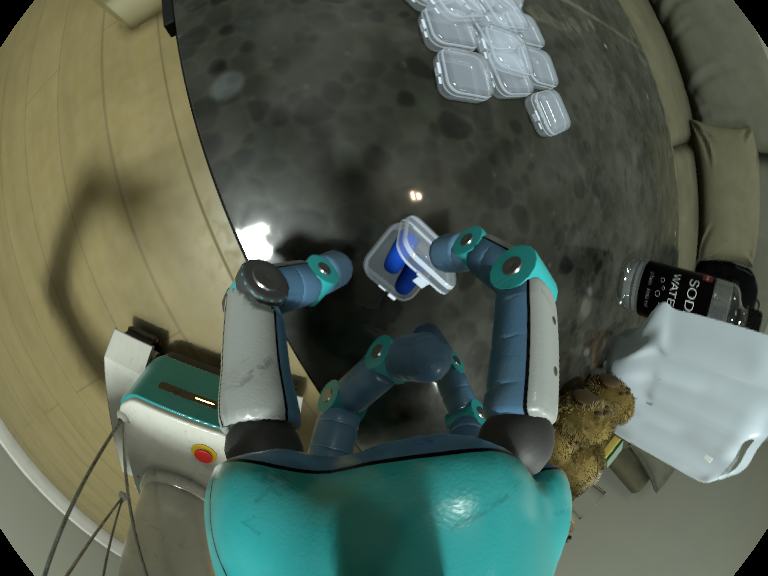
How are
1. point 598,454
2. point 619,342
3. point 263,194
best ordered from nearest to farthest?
1. point 263,194
2. point 598,454
3. point 619,342

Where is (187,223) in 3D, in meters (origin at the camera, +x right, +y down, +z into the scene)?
(-0.401, -0.132, 0.446)

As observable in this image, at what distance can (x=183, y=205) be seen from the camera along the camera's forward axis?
43.4cm

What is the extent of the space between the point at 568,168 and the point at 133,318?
0.800 m

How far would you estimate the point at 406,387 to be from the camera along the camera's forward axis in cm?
17.7

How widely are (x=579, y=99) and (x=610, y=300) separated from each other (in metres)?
0.222

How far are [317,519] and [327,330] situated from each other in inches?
5.02

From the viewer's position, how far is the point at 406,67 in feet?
0.407

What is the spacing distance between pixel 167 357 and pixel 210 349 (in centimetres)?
11.5

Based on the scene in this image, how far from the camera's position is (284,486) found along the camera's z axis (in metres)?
0.030

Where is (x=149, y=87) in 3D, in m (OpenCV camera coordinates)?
(-0.523, -0.447, 0.324)

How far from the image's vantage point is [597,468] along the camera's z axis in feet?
0.674

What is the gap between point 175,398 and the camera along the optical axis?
1.099 ft

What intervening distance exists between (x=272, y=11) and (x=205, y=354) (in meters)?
0.631

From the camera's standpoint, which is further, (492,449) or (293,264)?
(293,264)

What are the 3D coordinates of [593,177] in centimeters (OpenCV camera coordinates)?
(19.8, -10.4, 19.0)

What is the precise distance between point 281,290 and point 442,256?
0.060 meters

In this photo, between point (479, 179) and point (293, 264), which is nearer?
point (293, 264)

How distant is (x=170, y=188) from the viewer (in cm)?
41.5

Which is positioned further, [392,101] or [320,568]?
[392,101]

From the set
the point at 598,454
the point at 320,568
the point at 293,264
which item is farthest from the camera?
the point at 598,454

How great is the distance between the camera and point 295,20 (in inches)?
3.82

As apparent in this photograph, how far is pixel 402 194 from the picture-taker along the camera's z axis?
0.144 m
